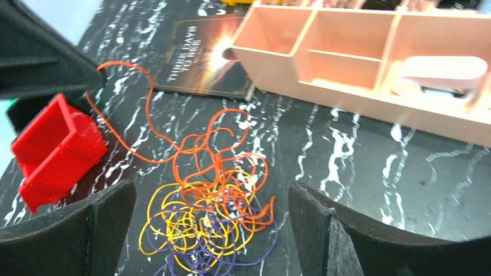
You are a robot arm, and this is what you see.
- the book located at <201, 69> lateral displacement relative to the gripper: Left by 0.9 inches.
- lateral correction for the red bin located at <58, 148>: Left by 9.9 inches.
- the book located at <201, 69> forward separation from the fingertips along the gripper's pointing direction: 12.4 inches.
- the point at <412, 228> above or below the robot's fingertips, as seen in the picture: Below.
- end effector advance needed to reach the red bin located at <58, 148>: 8.1 inches.
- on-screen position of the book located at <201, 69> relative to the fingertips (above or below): Above.
